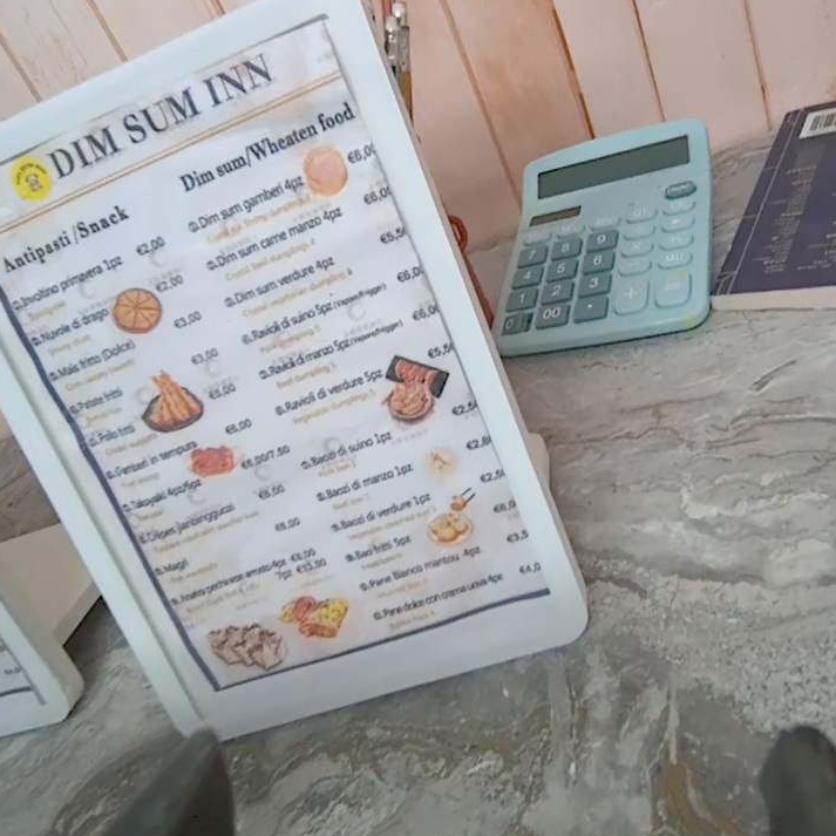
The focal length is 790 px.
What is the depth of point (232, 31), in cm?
24.2
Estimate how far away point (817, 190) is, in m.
0.43
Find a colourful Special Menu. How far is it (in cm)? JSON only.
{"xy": [192, 251], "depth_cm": 26.4}
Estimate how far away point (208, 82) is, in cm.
24.7
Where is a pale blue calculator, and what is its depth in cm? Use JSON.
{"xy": [613, 231], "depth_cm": 45.3}
